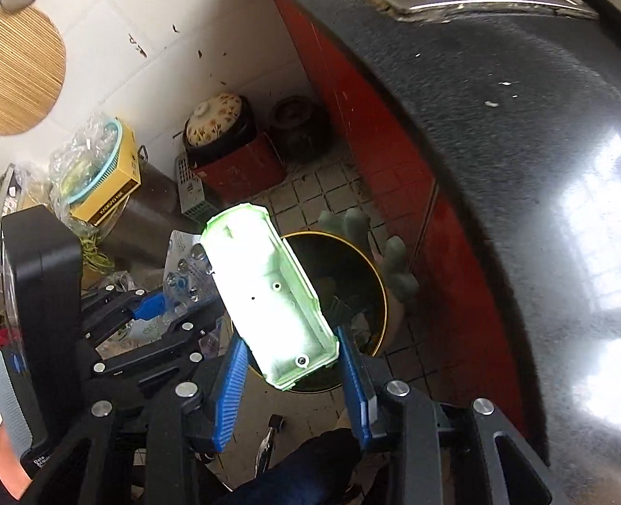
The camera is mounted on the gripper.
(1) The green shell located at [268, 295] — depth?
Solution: Somewhere near 12.4 cm.
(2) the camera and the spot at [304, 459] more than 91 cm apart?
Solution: No
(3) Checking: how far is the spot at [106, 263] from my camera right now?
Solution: Around 81.2 cm.
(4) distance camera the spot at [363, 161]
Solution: Its depth is about 69.4 cm.
